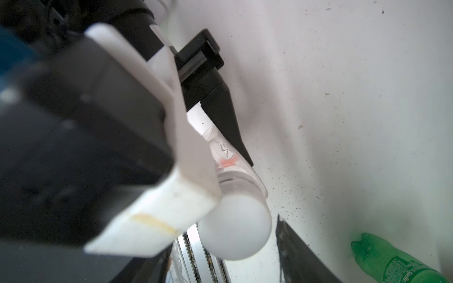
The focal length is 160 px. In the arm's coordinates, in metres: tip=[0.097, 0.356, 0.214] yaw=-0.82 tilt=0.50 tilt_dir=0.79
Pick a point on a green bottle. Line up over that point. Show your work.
Green bottle: pixel (392, 266)
Where the gripper would land: (227, 172)
Offset right in the picture ~ 0.245 m
Offset up in the picture ~ -0.117 m
Picture right, in the arm's axes = (cos(yaw), sin(yaw)) = (cos(-0.82), sin(-0.82)) = (0.682, -0.731)
Picture up, in the arm's axes = (-sin(yaw), cos(yaw)) = (0.731, 0.682)
Move = offset right * picture right + offset up * picture up = 0.245 * (0.682, -0.731) + (-0.117) * (0.731, 0.682) = (0.082, -0.259) m
New position = tip + move = (0.097, 0.356) + (0.082, -0.259) = (0.179, 0.097) m
Length of the move = sqrt(0.082**2 + (-0.259)**2) = 0.272 m
Lined up already (within 0.02 m)? 0.272 >= 0.02, so no
